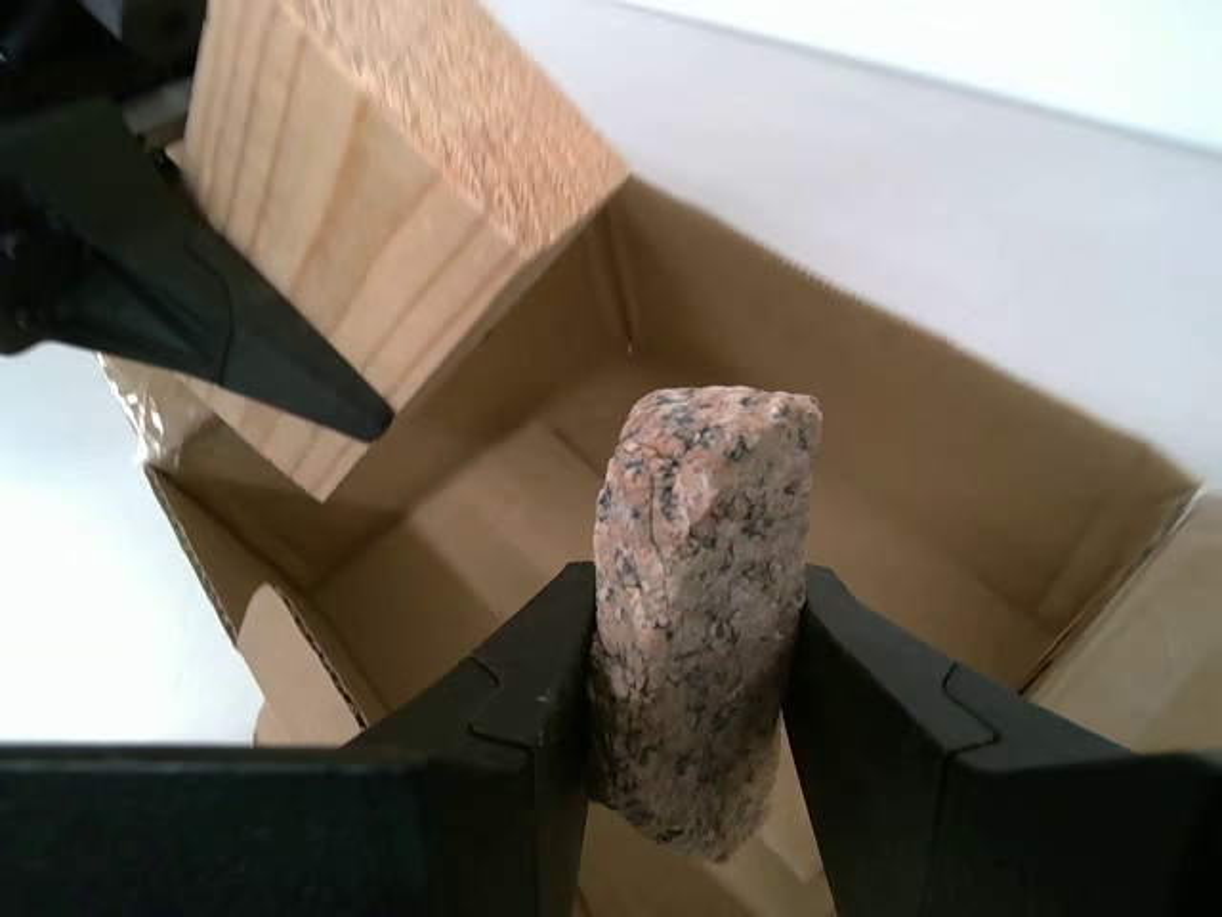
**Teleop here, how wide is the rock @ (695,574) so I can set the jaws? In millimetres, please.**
roughly 24 mm

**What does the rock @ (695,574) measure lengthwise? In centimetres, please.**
roughly 5.7 cm

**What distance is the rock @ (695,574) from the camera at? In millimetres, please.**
roughly 79 mm

